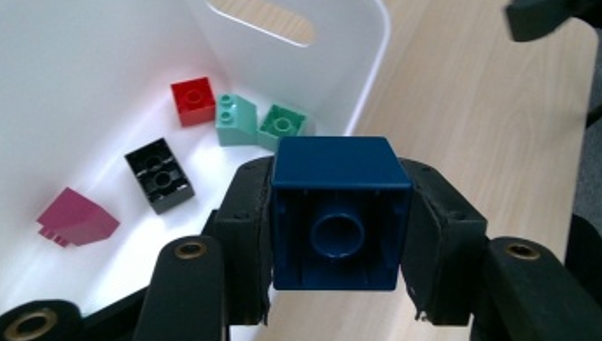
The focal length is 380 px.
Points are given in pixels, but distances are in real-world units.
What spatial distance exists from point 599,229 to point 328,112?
107.5cm

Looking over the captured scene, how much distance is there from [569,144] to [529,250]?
35.9 cm

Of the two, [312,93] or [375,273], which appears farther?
[312,93]

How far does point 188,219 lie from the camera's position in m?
0.289

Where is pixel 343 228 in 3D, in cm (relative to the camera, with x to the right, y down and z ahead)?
(1.0, 1.4, 9.2)

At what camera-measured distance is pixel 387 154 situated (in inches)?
3.65

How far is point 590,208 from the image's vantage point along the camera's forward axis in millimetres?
1033

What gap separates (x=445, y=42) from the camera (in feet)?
1.307

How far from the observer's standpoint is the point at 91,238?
268mm

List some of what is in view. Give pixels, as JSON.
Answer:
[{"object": "blue brick", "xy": [335, 215]}, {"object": "white bin", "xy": [361, 67]}]

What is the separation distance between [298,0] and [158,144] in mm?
147

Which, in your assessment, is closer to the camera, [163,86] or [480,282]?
[480,282]

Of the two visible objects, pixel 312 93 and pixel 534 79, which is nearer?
pixel 312 93

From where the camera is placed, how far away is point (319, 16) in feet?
0.770

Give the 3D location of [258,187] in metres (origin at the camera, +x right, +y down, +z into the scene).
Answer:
(-0.010, 0.004, 0.088)

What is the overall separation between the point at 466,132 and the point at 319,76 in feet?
0.529

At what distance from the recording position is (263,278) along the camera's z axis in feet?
0.258

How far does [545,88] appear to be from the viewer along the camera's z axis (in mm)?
382
